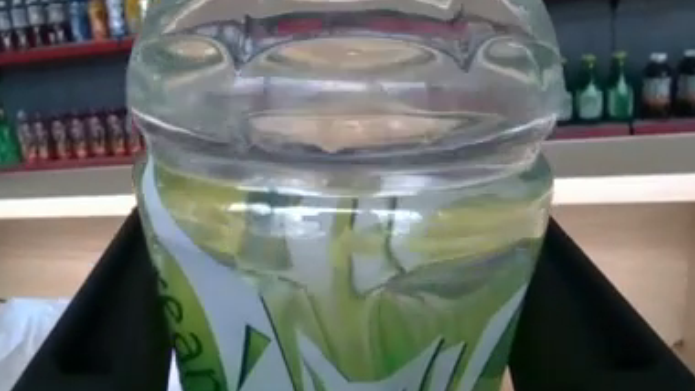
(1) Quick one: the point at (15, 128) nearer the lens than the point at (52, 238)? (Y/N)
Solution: N
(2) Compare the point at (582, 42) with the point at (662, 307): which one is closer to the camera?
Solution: The point at (662, 307)
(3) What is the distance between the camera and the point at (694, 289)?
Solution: 0.50 m
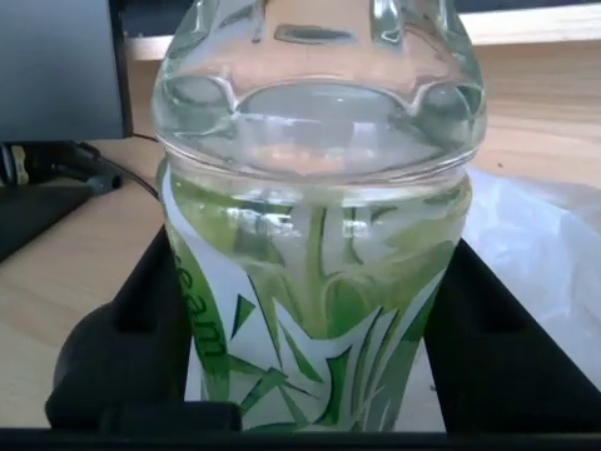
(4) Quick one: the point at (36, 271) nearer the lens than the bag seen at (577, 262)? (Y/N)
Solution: N
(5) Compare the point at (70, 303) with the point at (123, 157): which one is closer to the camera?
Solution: The point at (70, 303)
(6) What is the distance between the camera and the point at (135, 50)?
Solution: 0.35 m
